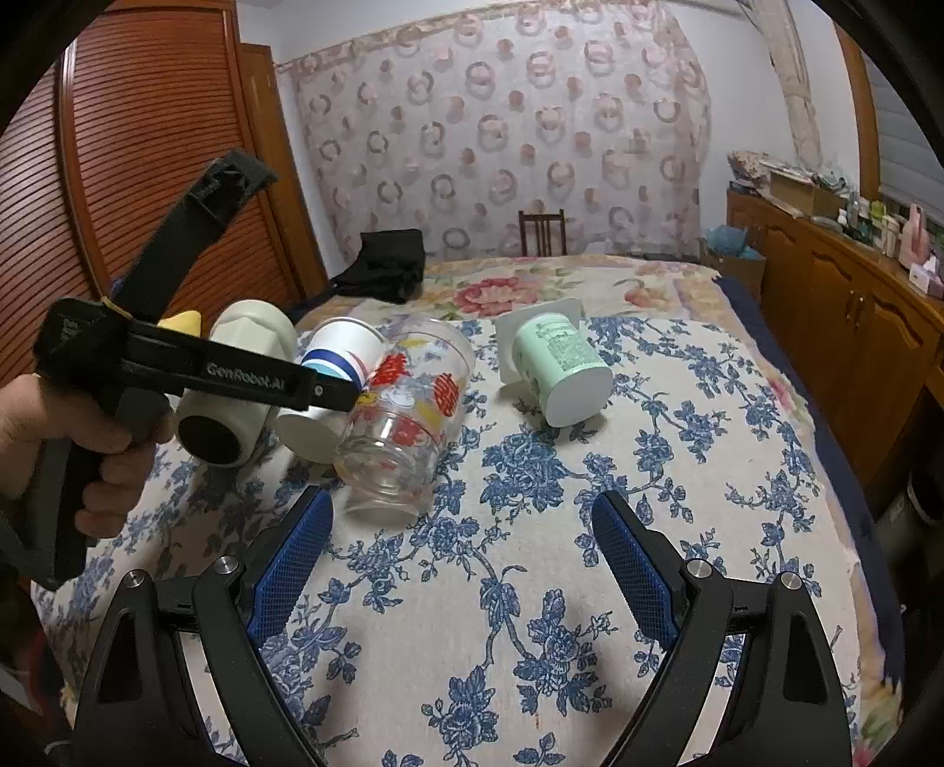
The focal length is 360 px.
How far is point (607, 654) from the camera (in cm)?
11.0
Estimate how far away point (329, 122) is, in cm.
158.5
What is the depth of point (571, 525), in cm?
16.4
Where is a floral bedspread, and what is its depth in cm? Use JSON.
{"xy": [473, 632], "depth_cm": 13.0}
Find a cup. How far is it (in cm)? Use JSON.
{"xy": [405, 416], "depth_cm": 17.8}
